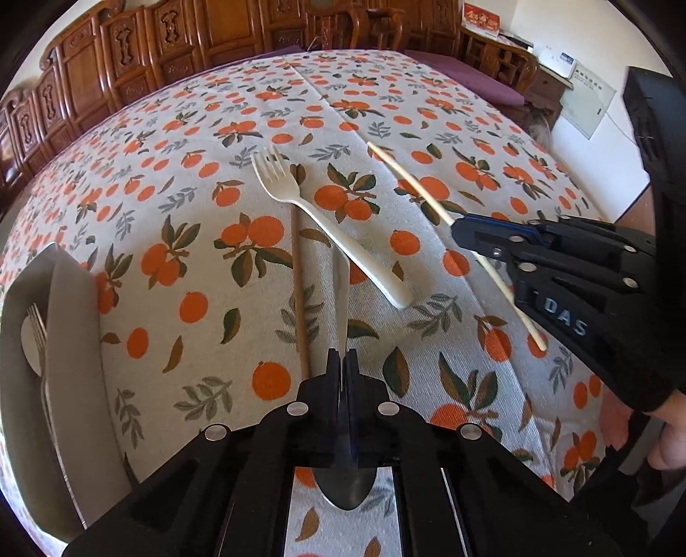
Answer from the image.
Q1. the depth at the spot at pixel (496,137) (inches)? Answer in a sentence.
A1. The camera is separated from the spot at pixel (496,137) by 10.3 inches.

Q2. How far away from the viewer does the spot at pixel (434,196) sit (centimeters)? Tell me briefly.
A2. The spot at pixel (434,196) sits 19.3 centimeters from the camera.

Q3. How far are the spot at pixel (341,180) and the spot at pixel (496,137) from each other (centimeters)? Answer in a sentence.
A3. The segment joining the spot at pixel (341,180) and the spot at pixel (496,137) has a length of 24.4 centimeters.

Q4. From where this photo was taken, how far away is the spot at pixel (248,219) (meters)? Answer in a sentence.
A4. From the viewpoint of this photo, the spot at pixel (248,219) is 0.175 meters away.

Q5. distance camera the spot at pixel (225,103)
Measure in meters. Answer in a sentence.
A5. In camera coordinates, the spot at pixel (225,103) has a depth of 0.273 meters.

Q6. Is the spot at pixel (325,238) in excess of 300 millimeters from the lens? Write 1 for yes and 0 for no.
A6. 0

